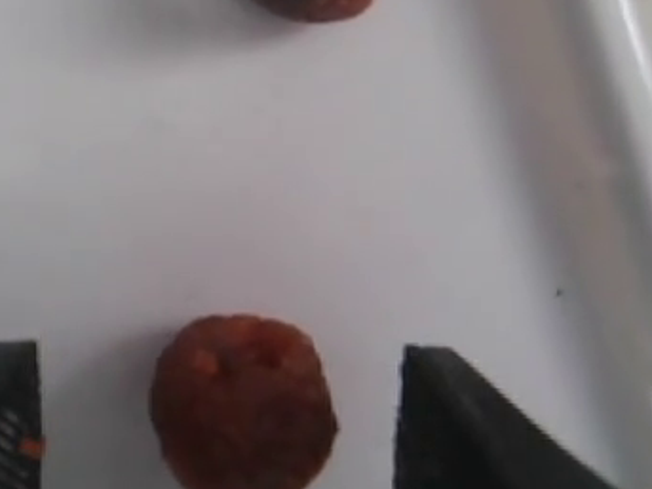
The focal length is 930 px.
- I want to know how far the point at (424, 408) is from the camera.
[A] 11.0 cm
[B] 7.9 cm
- A
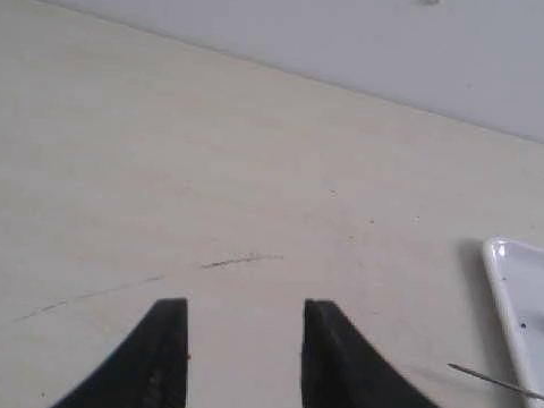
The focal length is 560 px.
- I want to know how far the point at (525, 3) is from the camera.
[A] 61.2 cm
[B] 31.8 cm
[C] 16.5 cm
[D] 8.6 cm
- A
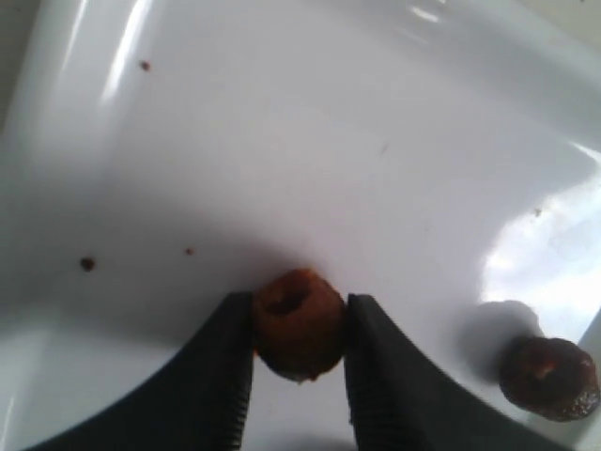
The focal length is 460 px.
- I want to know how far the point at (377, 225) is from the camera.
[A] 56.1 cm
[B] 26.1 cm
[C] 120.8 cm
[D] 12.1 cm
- D
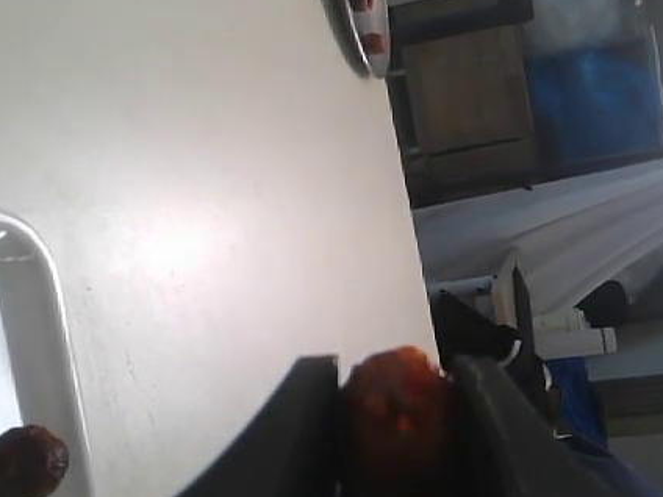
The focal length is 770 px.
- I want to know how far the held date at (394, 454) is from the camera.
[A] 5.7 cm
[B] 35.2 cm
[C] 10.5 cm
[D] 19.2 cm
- C
